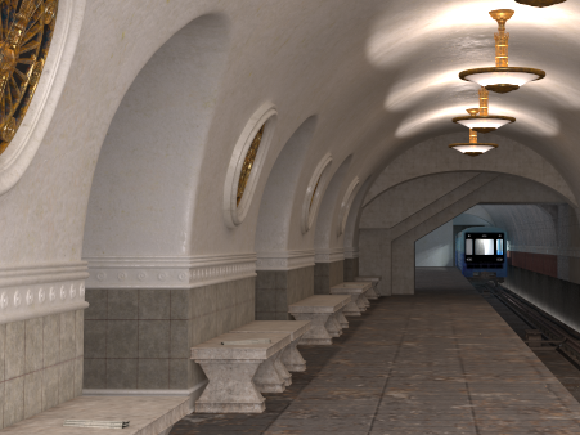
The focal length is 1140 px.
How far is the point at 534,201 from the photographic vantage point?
2941cm

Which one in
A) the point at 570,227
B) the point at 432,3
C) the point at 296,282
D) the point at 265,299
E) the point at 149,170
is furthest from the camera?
the point at 570,227

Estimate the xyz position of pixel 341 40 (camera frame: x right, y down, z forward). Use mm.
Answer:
(516, -1778, 11406)

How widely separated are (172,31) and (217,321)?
3985 millimetres

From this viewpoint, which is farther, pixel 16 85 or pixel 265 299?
pixel 265 299

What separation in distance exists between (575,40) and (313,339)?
514 centimetres

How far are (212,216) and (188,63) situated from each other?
1.84m

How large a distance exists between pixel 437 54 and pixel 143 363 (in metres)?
7.74

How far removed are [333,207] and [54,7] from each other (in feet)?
52.4

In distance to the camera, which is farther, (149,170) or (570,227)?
(570,227)

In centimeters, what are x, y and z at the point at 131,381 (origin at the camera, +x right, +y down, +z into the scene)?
(-122, 127, 914)

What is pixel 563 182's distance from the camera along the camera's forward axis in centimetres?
2690

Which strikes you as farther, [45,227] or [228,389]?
[228,389]

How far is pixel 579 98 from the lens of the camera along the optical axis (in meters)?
17.6

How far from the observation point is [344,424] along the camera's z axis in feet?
27.8

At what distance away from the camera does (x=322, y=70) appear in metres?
11.9

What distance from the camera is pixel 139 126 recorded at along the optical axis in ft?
29.4

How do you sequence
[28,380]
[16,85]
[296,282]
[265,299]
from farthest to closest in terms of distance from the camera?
[296,282]
[265,299]
[28,380]
[16,85]

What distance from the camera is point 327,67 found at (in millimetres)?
12015

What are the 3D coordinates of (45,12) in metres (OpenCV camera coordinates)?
(-1.05, -0.89, 5.00)

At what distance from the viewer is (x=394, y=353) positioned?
1382 centimetres

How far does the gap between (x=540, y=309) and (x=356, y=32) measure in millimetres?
29125

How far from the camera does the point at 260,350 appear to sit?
9.09 meters
